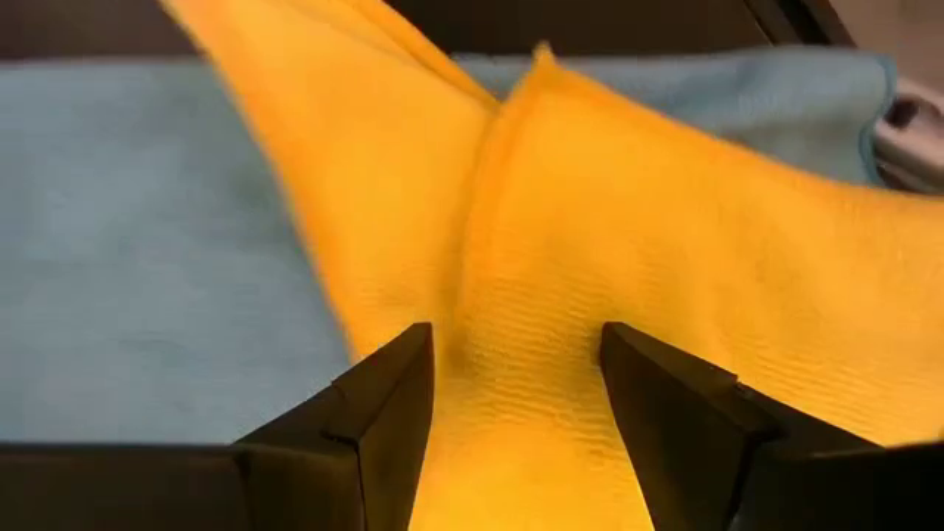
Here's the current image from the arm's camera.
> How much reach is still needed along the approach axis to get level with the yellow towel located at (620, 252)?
Close to 10 mm.
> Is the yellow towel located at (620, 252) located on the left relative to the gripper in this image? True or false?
False.
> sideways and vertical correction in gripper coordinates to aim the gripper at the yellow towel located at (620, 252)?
You'd move 24 mm to the right and 21 mm up.
